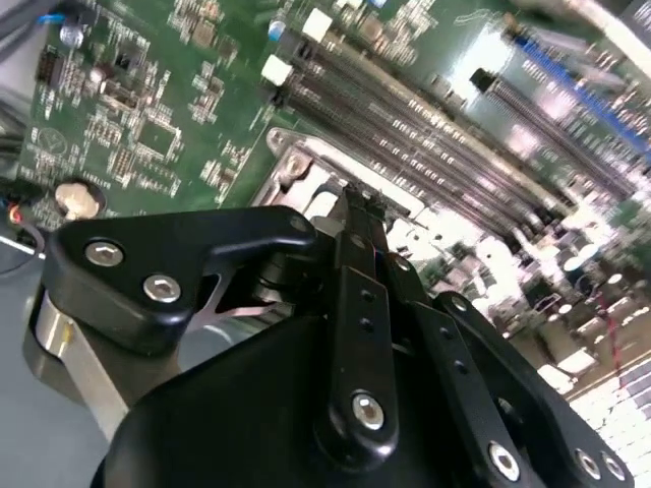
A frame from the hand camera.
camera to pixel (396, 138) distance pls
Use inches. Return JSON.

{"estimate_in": 6.9}

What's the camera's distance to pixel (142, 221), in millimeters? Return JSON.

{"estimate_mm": 85}

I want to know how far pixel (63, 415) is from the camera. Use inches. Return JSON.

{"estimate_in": 12.0}

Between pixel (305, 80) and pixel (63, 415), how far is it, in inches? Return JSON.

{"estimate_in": 12.3}

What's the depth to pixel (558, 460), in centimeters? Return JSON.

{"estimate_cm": 7.7}

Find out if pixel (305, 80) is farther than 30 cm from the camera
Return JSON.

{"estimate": false}

